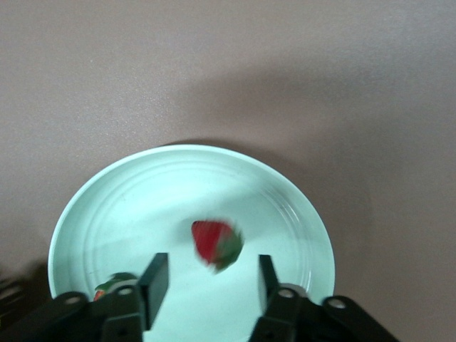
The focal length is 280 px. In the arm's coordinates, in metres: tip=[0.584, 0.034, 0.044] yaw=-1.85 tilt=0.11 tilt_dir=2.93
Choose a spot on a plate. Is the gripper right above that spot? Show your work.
Plate: at (93, 214)
Spot straight below the gripper: (213, 267)
Offset right in the image ≈ -0.084 m
Offset up in the image ≈ 0.029 m
Image right, in the arm's axes = (cos(yaw), sin(yaw)) = (cos(-1.85), sin(-1.85)) = (-0.276, -0.961)
Image up, in the arm's axes = (-sin(yaw), cos(yaw)) = (0.961, -0.276)
Move = offset right × image right + offset up × image up = -0.084 × (-0.276, -0.961) + 0.029 × (0.961, -0.276) = (0.051, 0.073) m
New position = tip + move = (0.584, 0.034) + (0.051, 0.073) = (0.635, 0.107) m
Distance to move = √(0.051² + 0.073²) = 0.089 m
Lined up (within 0.02 m)? 0.089 ≥ 0.02, so no
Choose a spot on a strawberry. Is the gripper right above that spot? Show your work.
Strawberry: at (215, 244)
Spot straight below the gripper: (213, 267)
Offset right in the image ≈ 0.001 m
Offset up in the image ≈ 0.015 m
Image right, in the arm's axes = (cos(yaw), sin(yaw)) = (cos(-1.85), sin(-1.85)) = (-0.276, -0.961)
Image up, in the arm's axes = (-sin(yaw), cos(yaw)) = (0.961, -0.276)
Move = offset right × image right + offset up × image up = 0.001 × (-0.276, -0.961) + 0.015 × (0.961, -0.276) = (0.014, -0.005) m
New position = tip + move = (0.584, 0.034) + (0.014, -0.005) = (0.598, 0.029) m
Distance to move = √(0.014² + (-0.005)²) = 0.015 m
Lined up (within 0.02 m)? 0.015 < 0.02, so yes
